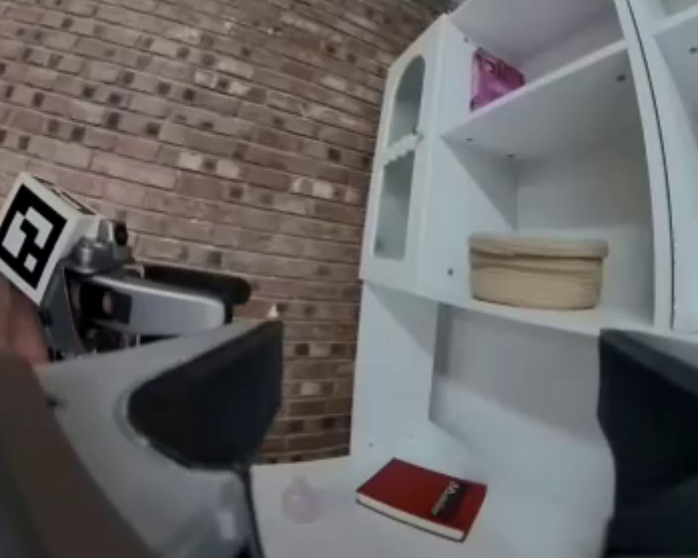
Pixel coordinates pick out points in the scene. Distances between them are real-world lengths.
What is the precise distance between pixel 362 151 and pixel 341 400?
0.777m

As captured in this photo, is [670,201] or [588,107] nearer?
[670,201]

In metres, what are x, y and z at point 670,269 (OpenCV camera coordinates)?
(0.266, 0.014, 0.170)

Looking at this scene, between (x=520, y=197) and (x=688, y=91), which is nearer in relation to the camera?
(x=688, y=91)

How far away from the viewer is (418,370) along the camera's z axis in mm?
898

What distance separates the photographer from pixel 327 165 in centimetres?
88.1

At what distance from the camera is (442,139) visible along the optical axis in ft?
1.746

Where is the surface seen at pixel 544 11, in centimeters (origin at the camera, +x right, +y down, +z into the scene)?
(37.8, -54.4, 37.1)

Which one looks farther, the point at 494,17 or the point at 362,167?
the point at 362,167

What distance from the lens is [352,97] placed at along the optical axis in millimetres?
866

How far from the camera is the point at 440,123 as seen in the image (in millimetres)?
525

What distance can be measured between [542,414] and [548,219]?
0.472 m

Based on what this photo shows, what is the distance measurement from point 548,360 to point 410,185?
0.518 meters

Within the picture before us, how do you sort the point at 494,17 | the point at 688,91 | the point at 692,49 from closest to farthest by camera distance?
1. the point at 692,49
2. the point at 688,91
3. the point at 494,17

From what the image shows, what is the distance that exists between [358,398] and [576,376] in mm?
547

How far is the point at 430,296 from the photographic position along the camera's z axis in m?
0.530

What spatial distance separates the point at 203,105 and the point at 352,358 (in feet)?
2.751

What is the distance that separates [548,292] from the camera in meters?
0.328

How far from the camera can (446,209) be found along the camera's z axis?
21.70 inches

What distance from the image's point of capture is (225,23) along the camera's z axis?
70.9cm

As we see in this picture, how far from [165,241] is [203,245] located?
99mm

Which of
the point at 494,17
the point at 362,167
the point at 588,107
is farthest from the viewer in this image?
the point at 362,167

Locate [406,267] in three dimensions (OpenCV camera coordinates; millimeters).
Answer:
(108, -19, 591)
